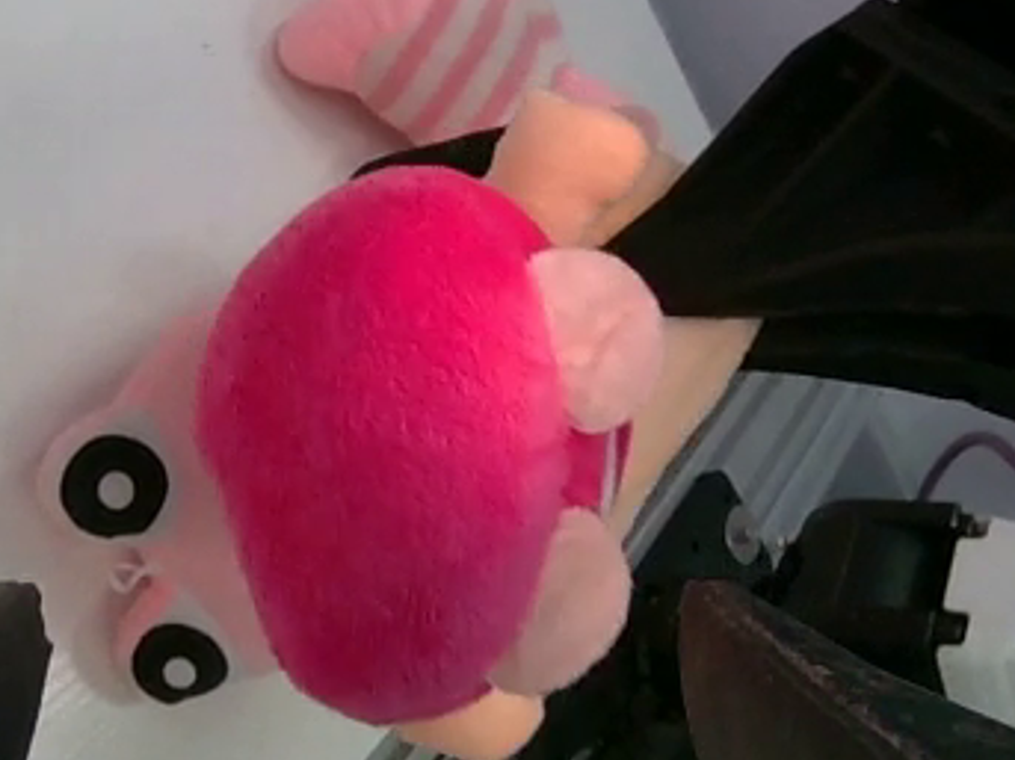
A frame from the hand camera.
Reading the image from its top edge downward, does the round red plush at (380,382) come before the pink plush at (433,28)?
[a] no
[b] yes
a
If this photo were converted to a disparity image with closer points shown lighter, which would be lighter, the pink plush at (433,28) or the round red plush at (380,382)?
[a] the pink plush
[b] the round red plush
b
